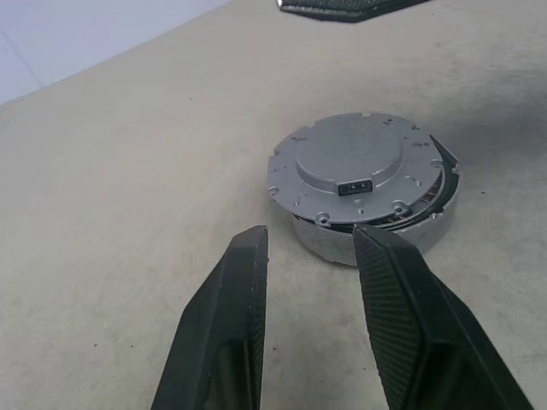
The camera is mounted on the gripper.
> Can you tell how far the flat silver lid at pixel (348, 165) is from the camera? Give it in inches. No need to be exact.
6in
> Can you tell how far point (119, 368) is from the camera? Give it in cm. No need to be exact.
15cm
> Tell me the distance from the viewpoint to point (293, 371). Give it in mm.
133mm
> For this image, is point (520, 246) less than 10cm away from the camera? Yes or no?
No
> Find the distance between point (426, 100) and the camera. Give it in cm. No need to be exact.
25cm
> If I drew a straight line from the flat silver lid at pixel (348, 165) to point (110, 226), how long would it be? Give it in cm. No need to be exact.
16cm
